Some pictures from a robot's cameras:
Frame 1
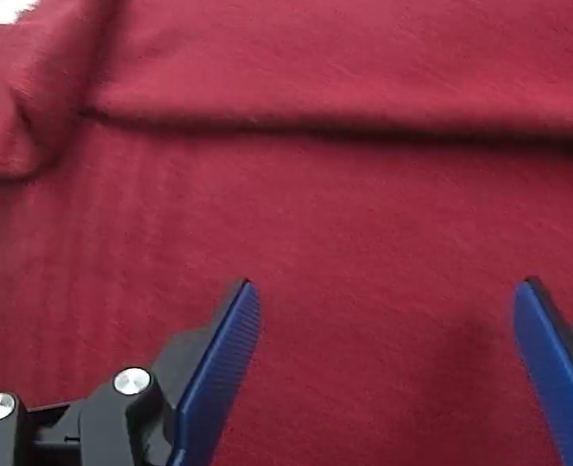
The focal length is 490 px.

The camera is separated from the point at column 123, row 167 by 228 mm.
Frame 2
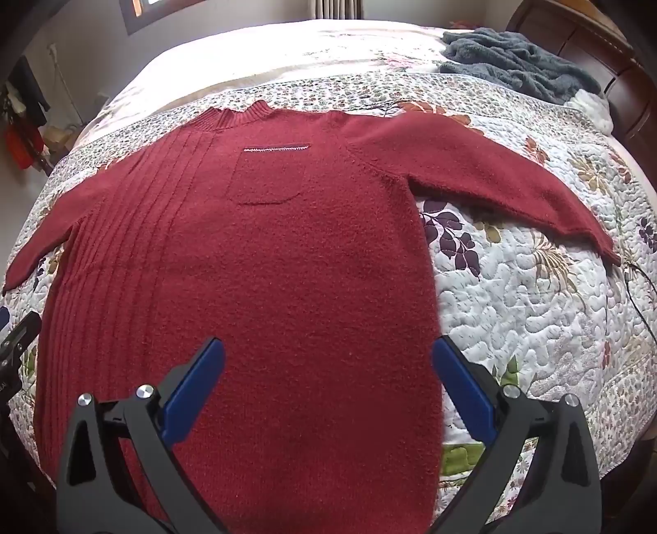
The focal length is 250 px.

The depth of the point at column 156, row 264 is 209 mm.
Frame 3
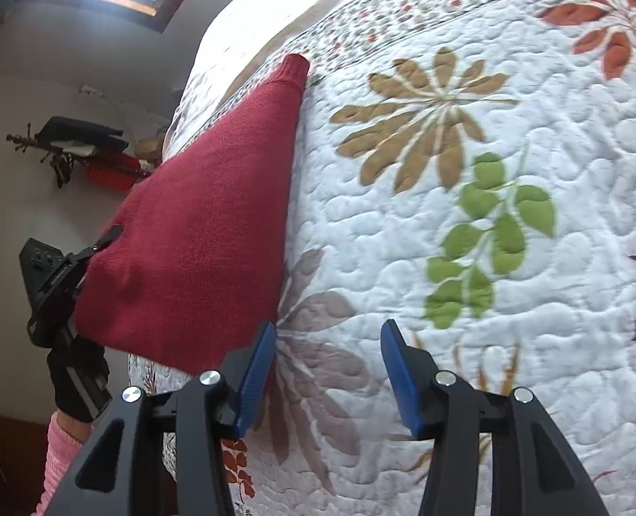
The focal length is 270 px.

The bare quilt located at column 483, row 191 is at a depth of 123 mm.
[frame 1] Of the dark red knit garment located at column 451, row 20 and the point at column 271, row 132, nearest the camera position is the dark red knit garment located at column 451, row 20.
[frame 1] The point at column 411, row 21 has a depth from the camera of 151 mm.
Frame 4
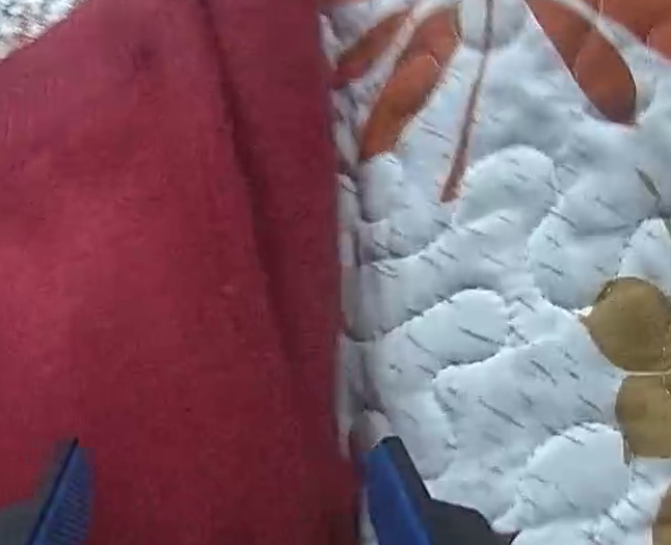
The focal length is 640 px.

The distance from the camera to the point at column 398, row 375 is 147 mm.
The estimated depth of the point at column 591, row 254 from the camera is 131 mm.
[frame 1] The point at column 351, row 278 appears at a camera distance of 155 mm.
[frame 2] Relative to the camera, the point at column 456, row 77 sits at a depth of 368 mm.
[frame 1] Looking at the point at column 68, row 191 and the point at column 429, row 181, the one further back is the point at column 68, row 191.
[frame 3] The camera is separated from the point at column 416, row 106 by 163 mm.
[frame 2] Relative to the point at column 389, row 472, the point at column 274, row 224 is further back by 96 mm.
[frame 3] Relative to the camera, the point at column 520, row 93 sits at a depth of 110 mm.
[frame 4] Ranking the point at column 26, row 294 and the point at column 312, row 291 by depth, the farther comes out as the point at column 26, row 294.
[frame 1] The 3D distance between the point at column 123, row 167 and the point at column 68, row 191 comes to 53 mm.
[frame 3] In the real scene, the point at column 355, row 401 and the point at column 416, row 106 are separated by 202 mm, point to point.
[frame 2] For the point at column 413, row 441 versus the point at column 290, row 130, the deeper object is the point at column 290, row 130.
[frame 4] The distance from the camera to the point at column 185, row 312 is 157 mm.
